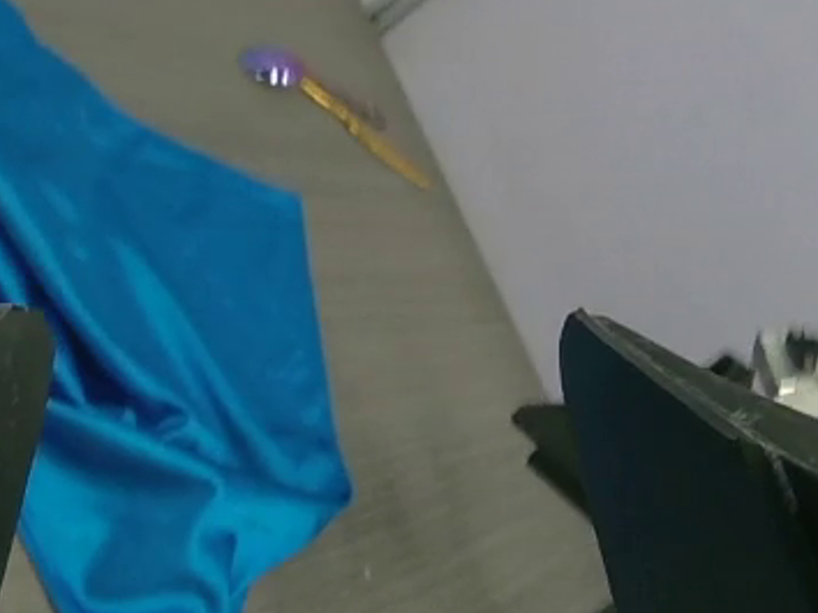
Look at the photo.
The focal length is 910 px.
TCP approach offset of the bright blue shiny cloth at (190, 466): 139 millimetres
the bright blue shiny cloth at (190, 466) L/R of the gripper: left
